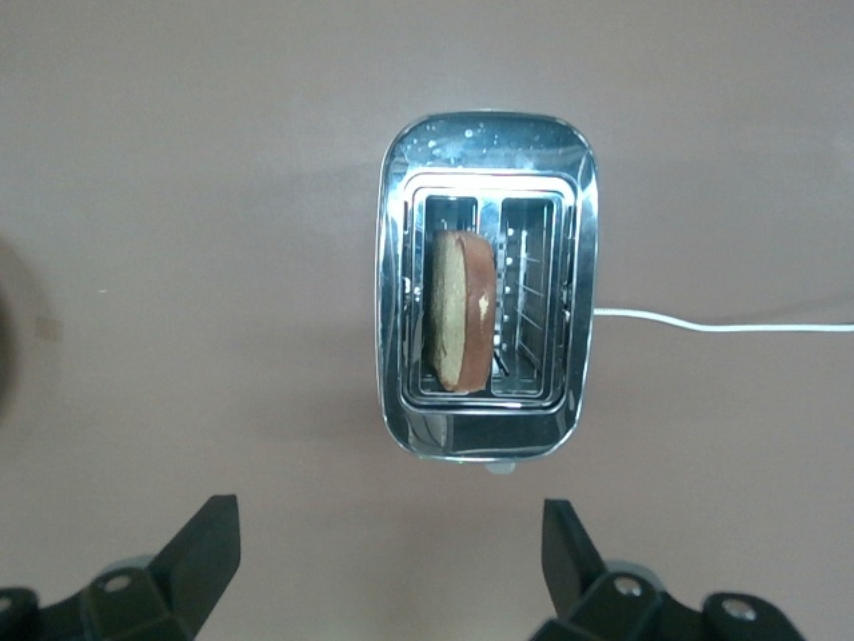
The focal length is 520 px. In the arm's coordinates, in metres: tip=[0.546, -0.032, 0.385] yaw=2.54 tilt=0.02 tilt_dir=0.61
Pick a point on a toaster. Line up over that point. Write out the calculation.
Toaster: pixel (505, 176)
Going straight down, the gripper lands at: (414, 366)
Offset right in the picture ≈ 0.063 m
Offset up in the picture ≈ 0.131 m
Picture right, in the arm's axes = (cos(yaw), sin(yaw)) = (cos(2.54), sin(2.54)) = (-0.824, 0.566)
Picture up, in the arm's axes = (-sin(yaw), cos(yaw)) = (-0.566, -0.824)
Move = offset right × picture right + offset up × picture up = 0.063 × (-0.824, 0.566) + 0.131 × (-0.566, -0.824) = (-0.126, -0.072) m
Goal = tip + move = (0.546, -0.032) + (-0.126, -0.072) = (0.420, -0.104) m
Length of the move = √((-0.126)² + (-0.072)²) = 0.145 m
Lined up to begin with (within 0.02 m)? 0.145 ≥ 0.02, so no
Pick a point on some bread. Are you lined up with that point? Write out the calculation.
Bread: pixel (463, 263)
Going straight down, the gripper lands at: (414, 366)
Offset right in the picture ≈ 0.032 m
Offset up in the picture ≈ 0.074 m
Picture right, in the arm's axes = (cos(yaw), sin(yaw)) = (cos(2.54), sin(2.54)) = (-0.824, 0.566)
Picture up, in the arm's axes = (-sin(yaw), cos(yaw)) = (-0.566, -0.824)
Move = offset right × picture right + offset up × picture up = 0.032 × (-0.824, 0.566) + 0.074 × (-0.566, -0.824) = (-0.068, -0.043) m
Goal = tip + move = (0.546, -0.032) + (-0.068, -0.043) = (0.478, -0.075) m
Length of the move = √((-0.068)² + (-0.043)²) = 0.080 m
Lined up (within 0.02 m)? 0.080 ≥ 0.02, so no
